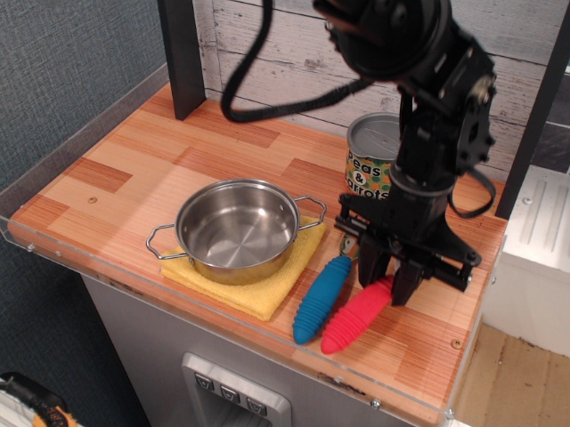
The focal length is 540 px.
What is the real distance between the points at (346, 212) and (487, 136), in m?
0.113
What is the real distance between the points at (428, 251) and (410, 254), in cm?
2.0
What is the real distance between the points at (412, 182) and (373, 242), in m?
0.062
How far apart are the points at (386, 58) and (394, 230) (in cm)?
15.9
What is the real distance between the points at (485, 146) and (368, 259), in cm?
11.2
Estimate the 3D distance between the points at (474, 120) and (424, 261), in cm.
10.9
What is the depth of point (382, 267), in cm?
40.2
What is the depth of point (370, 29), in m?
0.197
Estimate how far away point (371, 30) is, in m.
0.198
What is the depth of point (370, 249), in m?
0.375
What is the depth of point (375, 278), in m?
0.400
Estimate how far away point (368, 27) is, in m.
0.196
